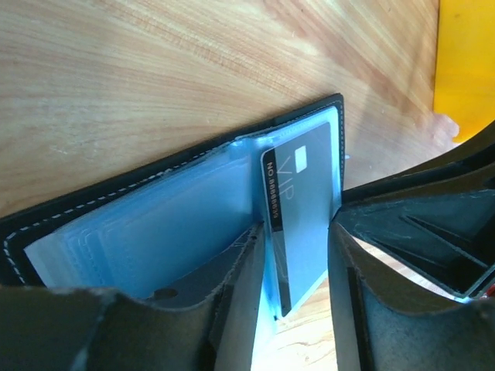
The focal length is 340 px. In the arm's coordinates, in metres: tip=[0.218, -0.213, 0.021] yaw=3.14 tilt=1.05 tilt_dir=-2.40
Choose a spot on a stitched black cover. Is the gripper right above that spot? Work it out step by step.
Stitched black cover: pixel (15, 231)
Spot straight below the gripper: (286, 225)
Offset right in the picture ~ -0.093 m
Offset up in the picture ~ 0.024 m
Picture right, in the arm's axes = (cos(yaw), sin(yaw)) = (cos(3.14), sin(3.14)) = (-1.000, 0.002)
Picture up, in the arm's axes = (-sin(yaw), cos(yaw)) = (-0.002, -1.000)
Move = offset right * picture right + offset up * picture up = -0.093 * (-1.000, 0.002) + 0.024 * (-0.002, -1.000) = (0.093, -0.024) m
Target = tip + move = (0.218, -0.213) + (0.093, -0.024) = (0.311, -0.237) m
Length of the move = sqrt(0.093**2 + (-0.024)**2) = 0.096 m
Lined up (within 0.02 m)? 0.096 >= 0.02, so no
